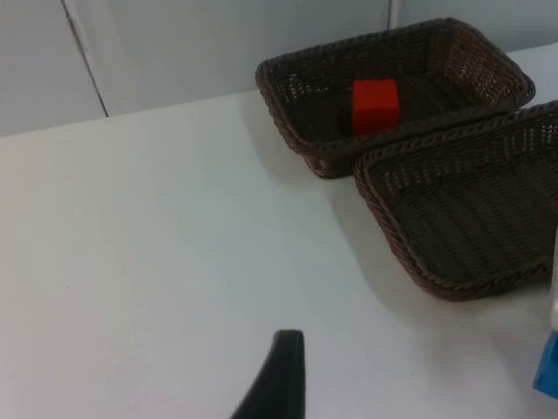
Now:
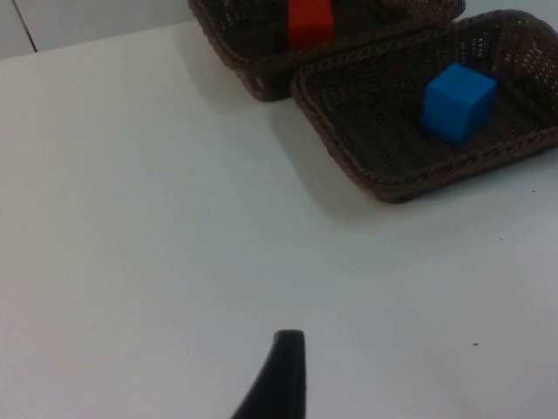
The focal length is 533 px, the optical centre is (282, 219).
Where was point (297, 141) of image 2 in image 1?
[357, 224]
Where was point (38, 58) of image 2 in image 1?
[110, 124]
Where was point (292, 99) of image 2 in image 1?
[353, 181]
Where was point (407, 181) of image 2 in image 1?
[473, 287]
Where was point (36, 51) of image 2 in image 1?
[106, 115]
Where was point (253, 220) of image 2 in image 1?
[311, 309]
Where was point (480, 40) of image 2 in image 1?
[550, 127]
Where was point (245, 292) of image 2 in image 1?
hidden
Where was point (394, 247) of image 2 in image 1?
[456, 350]
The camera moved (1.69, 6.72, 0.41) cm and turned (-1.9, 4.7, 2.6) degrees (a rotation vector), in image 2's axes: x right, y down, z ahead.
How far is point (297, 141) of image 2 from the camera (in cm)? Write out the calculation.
In image 1: (357, 224)
Lens distortion: small
Corrected for the turn = (357, 224) rotated by (1.9, -4.7, -2.6) degrees = (313, 204)
Disparity in y = 204 - 141 = 63 px
Pixels from centre = 204 - 219 = -15 px
Depth = (focal length * move down - pixels from centre * move ahead) / disparity = (533 * 6.72 - (-15) * 0.41) / 63 = (3581.76 - (-6.15)) / 63 = 3587.91 / 63 = 57.0 cm
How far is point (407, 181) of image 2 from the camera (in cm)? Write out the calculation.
In image 1: (473, 287)
Lens distortion: small
Corrected for the turn = (473, 287) rotated by (1.9, -4.7, -2.6) degrees = (427, 260)
Disparity in y = 260 - 181 = 79 px
Pixels from centre = 260 - 219 = 41 px
Depth = (focal length * move down - pixels from centre * move ahead) / disparity = (533 * 6.72 - 41 * 0.41) / 79 = (3581.76 - 16.81) / 79 = 3564.95 / 79 = 45.1 cm
